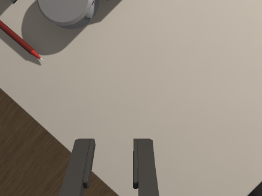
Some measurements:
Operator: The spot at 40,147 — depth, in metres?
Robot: Estimated at 1.344 m.
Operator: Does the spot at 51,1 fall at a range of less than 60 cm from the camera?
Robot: yes
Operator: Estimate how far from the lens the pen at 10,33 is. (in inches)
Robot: Roughly 15.7 in from the viewpoint.
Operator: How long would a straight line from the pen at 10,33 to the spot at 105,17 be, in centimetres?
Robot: Estimated: 15.2 cm.
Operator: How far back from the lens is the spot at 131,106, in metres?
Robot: The depth is 0.383 m.
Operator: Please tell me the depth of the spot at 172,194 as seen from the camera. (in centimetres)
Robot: Roughly 38.2 cm.
